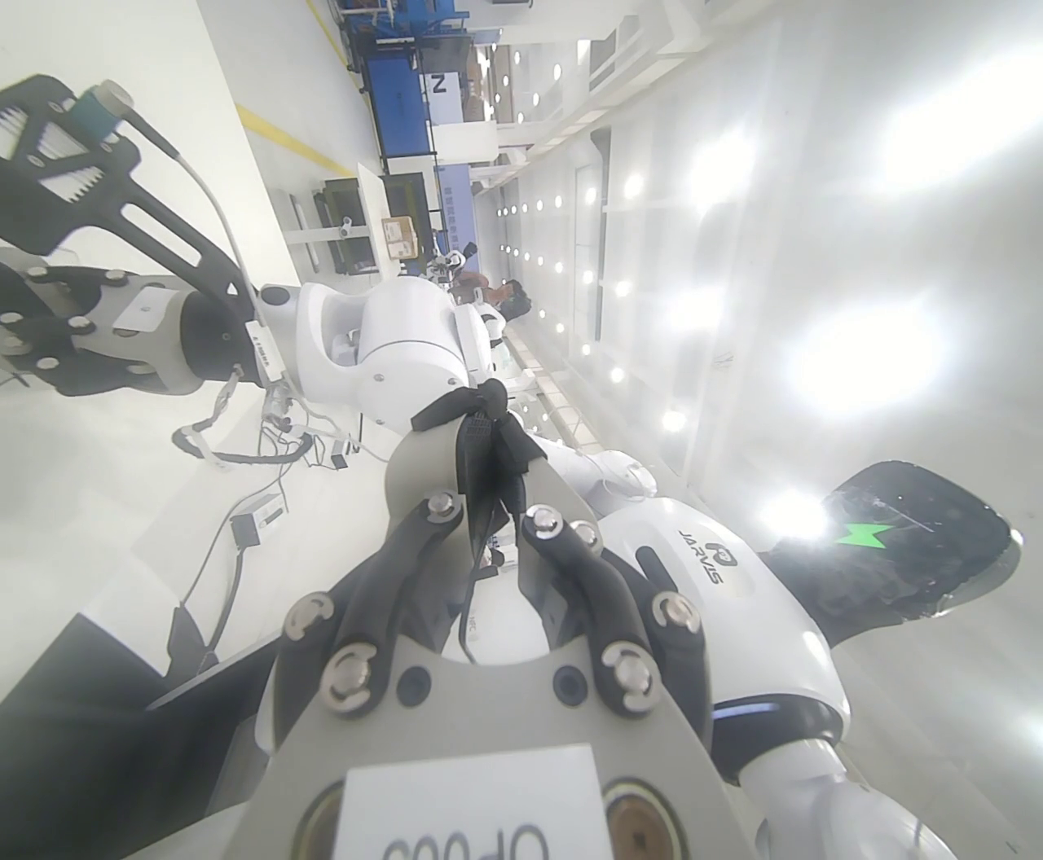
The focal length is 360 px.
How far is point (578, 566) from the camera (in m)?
0.079
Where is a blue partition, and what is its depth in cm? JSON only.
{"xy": [402, 89], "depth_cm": 495.4}
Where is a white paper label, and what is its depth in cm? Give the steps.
Pixel: (468, 793)
Edges: (341, 802), (601, 802)
Apparent span = 601 − 341 = 260 px
Actual span ≈ 3.5 cm
Distance = focal length × actual span / apparent span = 360 × 3.5 / 260 = 4.8 cm
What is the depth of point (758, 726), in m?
0.347
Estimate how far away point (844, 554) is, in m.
0.461
